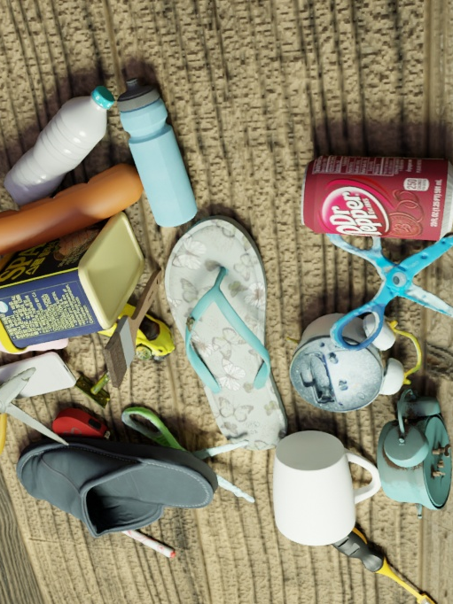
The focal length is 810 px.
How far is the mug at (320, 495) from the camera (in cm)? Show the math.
Edges: (323, 431), (323, 545)
Real size across the view ≈ 11.6 cm
Apparent size = 545 − 431 = 114 px
Depth = focal length × real size ÷ apparent size = 810 × 11.6 ÷ 114 = 82.4 cm
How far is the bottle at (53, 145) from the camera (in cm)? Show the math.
Edges: (109, 91), (14, 200)
Real size across the view ≈ 13.0 cm
Apparent size = √((109 − 14)² + (200 − 91)²) = 145 px
Depth = focal length × real size ÷ apparent size = 810 × 13.0 ÷ 145 = 72.6 cm
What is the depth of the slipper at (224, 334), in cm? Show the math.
Edges: (214, 216), (248, 449)
Real size across the view ≈ 22.8 cm
Apparent size = √((248 − 214)² + (449 − 216)²) = 235 px
Depth = focal length × real size ÷ apparent size = 810 × 22.8 ÷ 235 = 78.6 cm
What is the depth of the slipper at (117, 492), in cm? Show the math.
Edges: (16, 474), (214, 497)
Real size across the view ≈ 22.1 cm
Apparent size = √((214 − 16)² + (497 − 474)²) = 199 px
Depth = focal length × real size ÷ apparent size = 810 × 22.1 ÷ 199 = 90.0 cm
